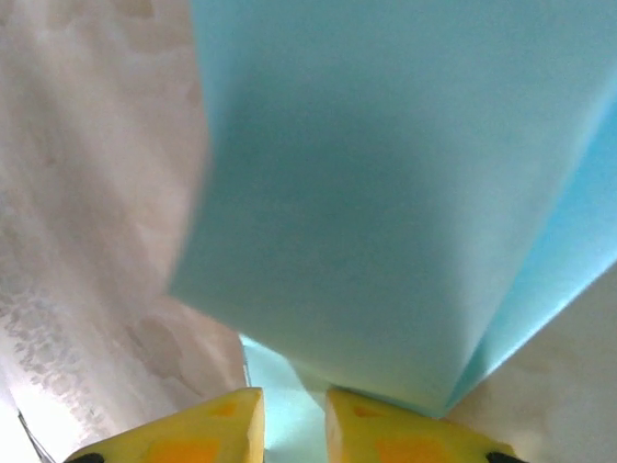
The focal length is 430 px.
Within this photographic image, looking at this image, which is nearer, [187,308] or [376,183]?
[376,183]

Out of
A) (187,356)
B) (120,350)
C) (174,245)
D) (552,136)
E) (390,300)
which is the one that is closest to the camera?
(552,136)

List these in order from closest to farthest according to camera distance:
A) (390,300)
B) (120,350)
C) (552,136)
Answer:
(552,136), (390,300), (120,350)

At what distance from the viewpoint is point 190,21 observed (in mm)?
78

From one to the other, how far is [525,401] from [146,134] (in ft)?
0.307

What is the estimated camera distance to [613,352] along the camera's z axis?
2.05 inches

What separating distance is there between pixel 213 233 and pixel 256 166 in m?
0.025

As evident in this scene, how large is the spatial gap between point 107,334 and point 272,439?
106 mm

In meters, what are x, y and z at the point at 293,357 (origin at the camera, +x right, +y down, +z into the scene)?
(-0.003, 0.027, 0.091)

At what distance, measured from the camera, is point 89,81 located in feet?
0.364

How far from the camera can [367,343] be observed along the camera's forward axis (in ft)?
0.246

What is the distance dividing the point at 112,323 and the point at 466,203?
0.517ft

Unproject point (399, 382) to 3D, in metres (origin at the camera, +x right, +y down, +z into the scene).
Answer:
(0.016, 0.026, 0.074)

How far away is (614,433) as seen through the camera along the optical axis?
0.055 m

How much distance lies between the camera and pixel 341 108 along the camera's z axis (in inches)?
2.43

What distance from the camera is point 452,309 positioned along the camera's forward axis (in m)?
0.062

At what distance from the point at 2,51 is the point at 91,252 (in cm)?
7.3

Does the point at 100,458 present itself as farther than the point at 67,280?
No

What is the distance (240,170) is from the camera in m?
0.081

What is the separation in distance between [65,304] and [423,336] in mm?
199

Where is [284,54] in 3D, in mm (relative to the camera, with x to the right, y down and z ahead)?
(-4, -26, 65)

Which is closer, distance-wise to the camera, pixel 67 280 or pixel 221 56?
pixel 221 56

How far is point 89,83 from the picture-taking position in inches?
4.38
